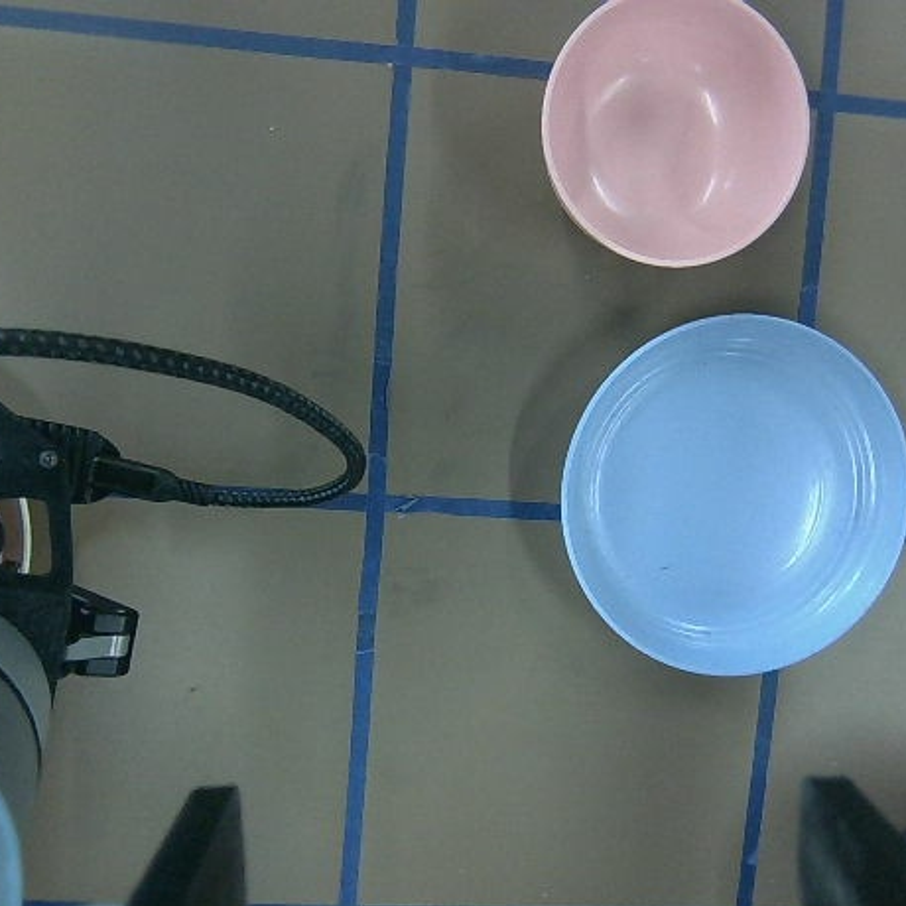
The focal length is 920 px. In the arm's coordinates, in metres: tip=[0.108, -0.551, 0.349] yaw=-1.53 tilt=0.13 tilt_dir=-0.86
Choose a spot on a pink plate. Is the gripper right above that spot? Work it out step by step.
Pink plate: pixel (676, 117)
Spot straight below the gripper: (408, 557)
Gap right in the image: about 0.150 m
Gap up in the image: about 0.238 m
Image right, in the arm's axes = (cos(yaw), sin(yaw)) = (cos(-1.53), sin(-1.53)) = (0.041, -0.999)
Image up, in the arm's axes = (-sin(yaw), cos(yaw)) = (0.999, 0.041)
Move = gap right * image right + gap up * image up = 0.150 * (0.041, -0.999) + 0.238 * (0.999, 0.041) = (0.244, -0.140) m
New position = tip + move = (0.108, -0.551) + (0.244, -0.140) = (0.352, -0.691) m
Distance to move = sqrt(0.244^2 + (-0.140)^2) = 0.281 m
Lined up (within 0.02 m)? 0.281 >= 0.02, so no
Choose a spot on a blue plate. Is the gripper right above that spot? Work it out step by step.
Blue plate: pixel (739, 477)
Spot straight below the gripper: (408, 557)
Gap right in the image: about 0.190 m
Gap up in the image: about 0.040 m
Image right, in the arm's axes = (cos(yaw), sin(yaw)) = (cos(-1.53), sin(-1.53)) = (0.041, -0.999)
Image up, in the arm's axes = (-sin(yaw), cos(yaw)) = (0.999, 0.041)
Move = gap right * image right + gap up * image up = 0.190 * (0.041, -0.999) + 0.040 * (0.999, 0.041) = (0.048, -0.188) m
New position = tip + move = (0.108, -0.551) + (0.048, -0.188) = (0.156, -0.739) m
Distance to move = sqrt(0.048^2 + (-0.188)^2) = 0.194 m
Lined up (within 0.02 m)? 0.194 >= 0.02, so no
